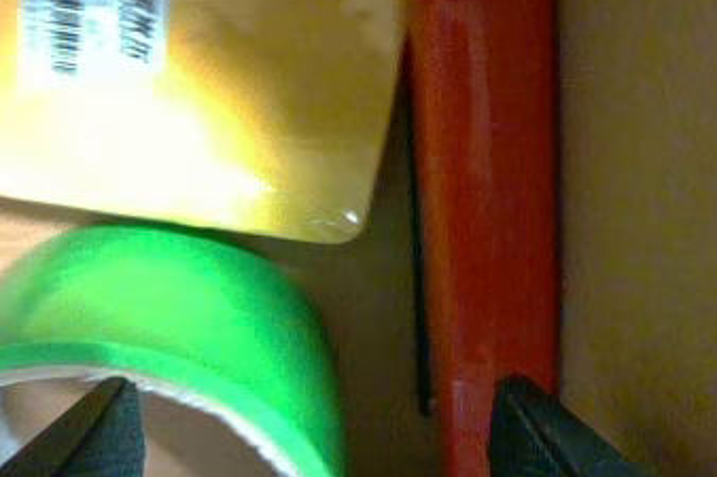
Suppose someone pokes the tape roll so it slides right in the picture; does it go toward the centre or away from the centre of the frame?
Toward the centre
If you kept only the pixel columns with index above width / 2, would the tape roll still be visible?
No
